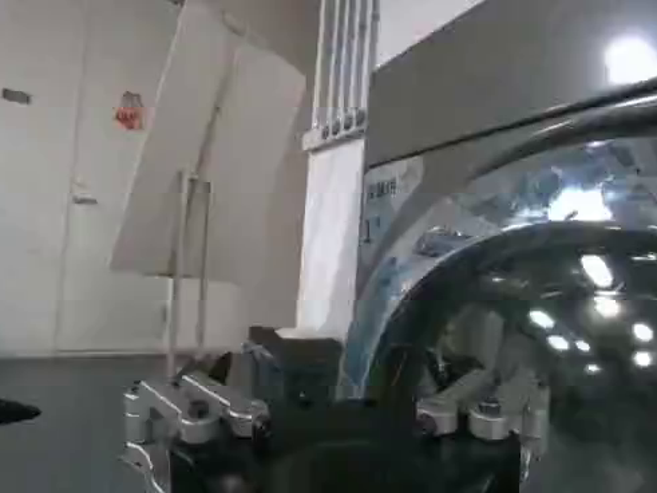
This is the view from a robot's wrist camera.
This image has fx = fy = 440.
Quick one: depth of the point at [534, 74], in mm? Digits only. 407
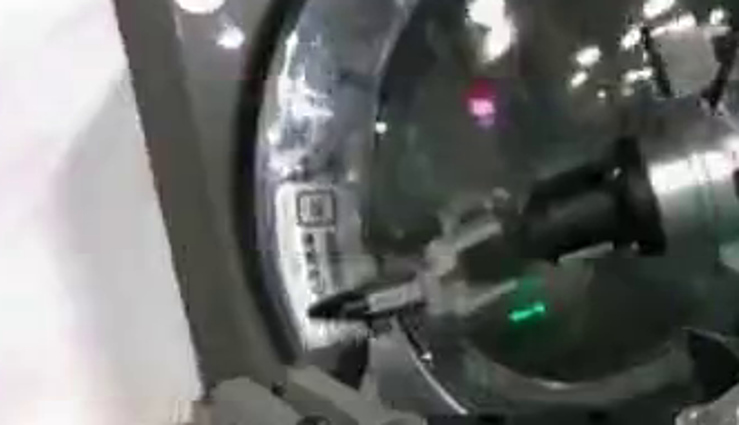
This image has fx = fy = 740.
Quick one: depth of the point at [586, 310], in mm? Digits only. 578
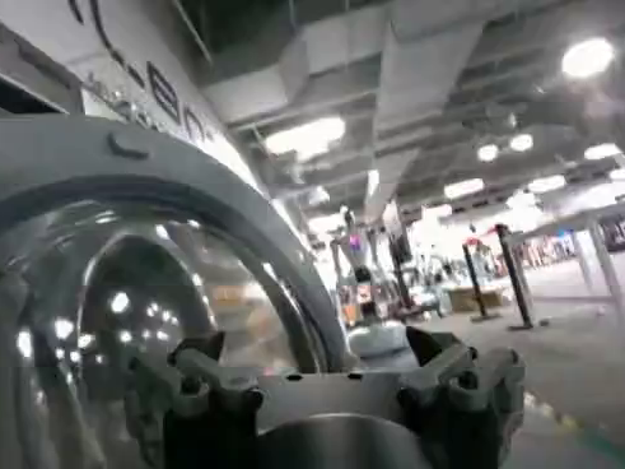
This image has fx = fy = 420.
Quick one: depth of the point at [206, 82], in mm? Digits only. 4934
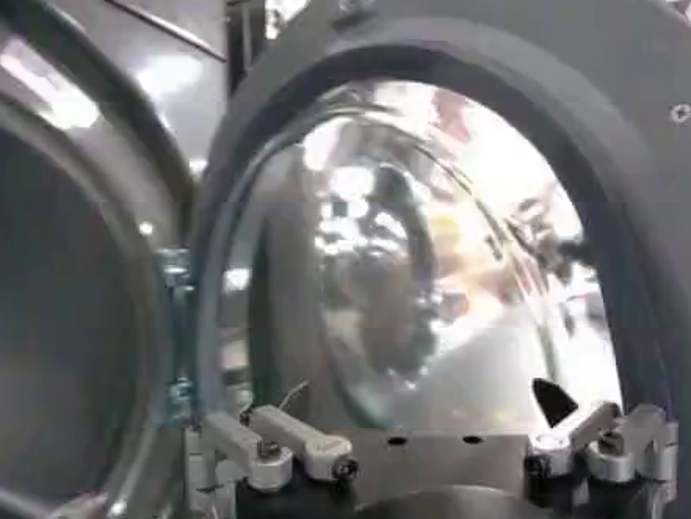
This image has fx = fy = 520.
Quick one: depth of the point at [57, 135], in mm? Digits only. 466
